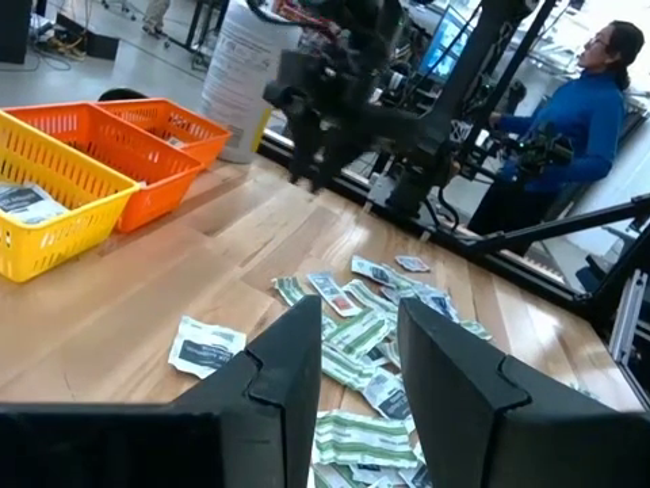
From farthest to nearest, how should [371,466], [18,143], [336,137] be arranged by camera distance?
[336,137] > [18,143] > [371,466]

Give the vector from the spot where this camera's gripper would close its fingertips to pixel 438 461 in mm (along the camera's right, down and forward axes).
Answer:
(12, 20, -29)

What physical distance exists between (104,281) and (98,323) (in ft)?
0.159

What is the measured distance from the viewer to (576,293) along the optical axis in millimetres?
761

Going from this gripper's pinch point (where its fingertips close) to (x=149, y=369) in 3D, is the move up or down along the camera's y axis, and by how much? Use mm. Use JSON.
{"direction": "down", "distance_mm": 61}

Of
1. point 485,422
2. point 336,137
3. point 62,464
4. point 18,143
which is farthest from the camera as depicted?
point 336,137

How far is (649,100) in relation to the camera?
3.638 meters

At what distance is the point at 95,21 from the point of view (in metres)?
4.597

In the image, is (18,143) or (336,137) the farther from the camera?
(336,137)

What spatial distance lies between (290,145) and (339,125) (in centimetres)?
38.9

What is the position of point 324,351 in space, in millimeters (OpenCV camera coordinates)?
(-1, 90, 366)

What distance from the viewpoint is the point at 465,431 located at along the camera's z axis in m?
0.068

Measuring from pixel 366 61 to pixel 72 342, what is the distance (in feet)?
1.150

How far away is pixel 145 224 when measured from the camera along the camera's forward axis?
1.397 feet

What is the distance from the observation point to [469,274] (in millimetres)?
689

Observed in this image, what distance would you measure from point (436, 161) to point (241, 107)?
309mm

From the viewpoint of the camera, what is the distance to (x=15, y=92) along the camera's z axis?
2.799m

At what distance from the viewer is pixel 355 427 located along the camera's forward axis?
1.000 ft

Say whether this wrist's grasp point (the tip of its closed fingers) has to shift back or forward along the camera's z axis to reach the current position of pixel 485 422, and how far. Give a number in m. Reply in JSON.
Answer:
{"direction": "back", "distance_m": 0.048}

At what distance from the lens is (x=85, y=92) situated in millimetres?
3309

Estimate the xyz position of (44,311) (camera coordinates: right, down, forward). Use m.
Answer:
(-0.185, 0.044, 0.286)

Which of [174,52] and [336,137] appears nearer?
[336,137]

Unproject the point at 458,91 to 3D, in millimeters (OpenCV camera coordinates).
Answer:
(194, -221, 639)

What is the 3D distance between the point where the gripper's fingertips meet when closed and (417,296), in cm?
43.5

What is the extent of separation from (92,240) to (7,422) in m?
0.354

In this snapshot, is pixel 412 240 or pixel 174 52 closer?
pixel 412 240

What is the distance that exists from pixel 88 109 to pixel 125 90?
0.147 m
